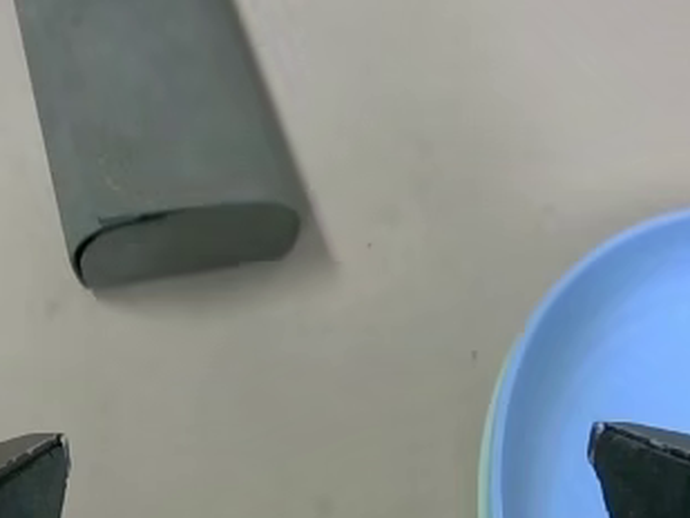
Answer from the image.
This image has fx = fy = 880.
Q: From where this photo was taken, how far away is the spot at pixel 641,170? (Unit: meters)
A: Around 0.284 meters.
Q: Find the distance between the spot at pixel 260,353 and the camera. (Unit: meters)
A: I'd say 0.223 meters.
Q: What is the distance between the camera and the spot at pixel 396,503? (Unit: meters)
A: The camera is 0.209 meters from the spot at pixel 396,503.
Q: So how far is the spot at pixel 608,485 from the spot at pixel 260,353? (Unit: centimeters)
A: They're about 13.2 centimeters apart.
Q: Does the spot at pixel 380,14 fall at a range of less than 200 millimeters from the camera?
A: nope
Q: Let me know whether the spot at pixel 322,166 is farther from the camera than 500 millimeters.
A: nope
